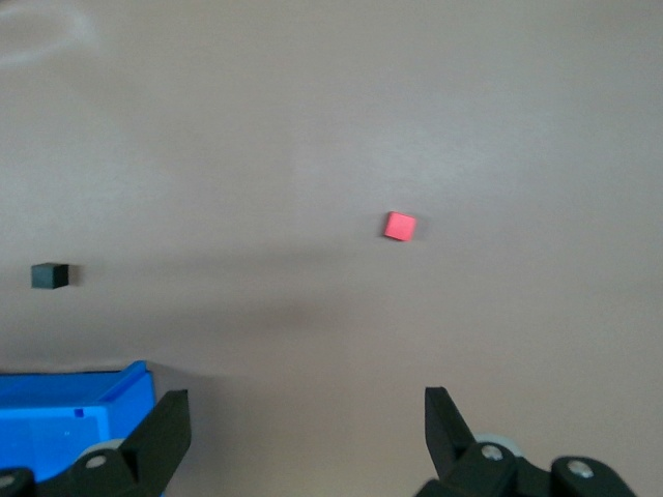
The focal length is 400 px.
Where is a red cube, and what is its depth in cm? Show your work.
Position in the image: (400, 226)
Edges: (386, 223), (413, 230)
Size in pixels = √((413 − 386)² + (230 − 223)²) = 28 px
Physical size ≈ 4.0 cm
Distance from the camera = focal length × physical size ÷ size in pixels = 400 × 4.0 ÷ 28 = 57.1 cm
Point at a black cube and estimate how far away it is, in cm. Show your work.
Position in the image: (49, 274)
Edges: (50, 263), (50, 289)
Size in pixels = 289 − 263 = 26 px
Physical size ≈ 4.0 cm
Distance from the camera = focal length × physical size ÷ size in pixels = 400 × 4.0 ÷ 26 = 61.5 cm
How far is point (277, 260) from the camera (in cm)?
61.5
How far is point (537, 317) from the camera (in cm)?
59.9
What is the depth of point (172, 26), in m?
0.577
